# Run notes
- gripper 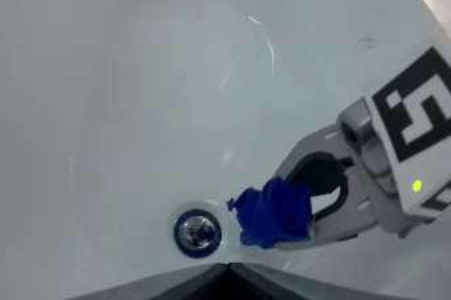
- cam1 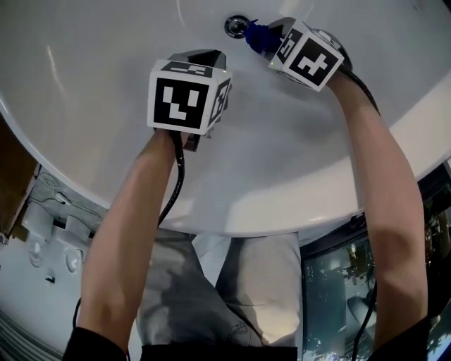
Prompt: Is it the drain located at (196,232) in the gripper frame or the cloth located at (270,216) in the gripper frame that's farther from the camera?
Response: The drain, I'd say.

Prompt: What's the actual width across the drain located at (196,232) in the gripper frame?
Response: Around 58 millimetres across.

